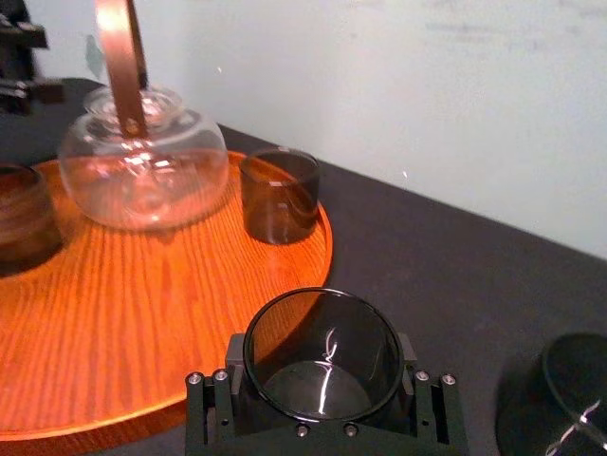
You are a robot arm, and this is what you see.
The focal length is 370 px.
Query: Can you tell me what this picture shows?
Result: A black gripper holds a dark glass cup beside an orange tray with a clear glass teapot and other dark cups on it, all on a dark table against a pale wall.
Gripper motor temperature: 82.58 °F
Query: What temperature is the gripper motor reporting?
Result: The gripper motor is reporting 82.58 °F.
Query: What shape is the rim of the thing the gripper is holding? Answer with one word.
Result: Round
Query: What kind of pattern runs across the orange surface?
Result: Wavy wood-grain lines
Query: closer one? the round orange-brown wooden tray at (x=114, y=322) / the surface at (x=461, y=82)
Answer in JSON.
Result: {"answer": "round orange-brown wooden tray at (x=114, y=322)"}
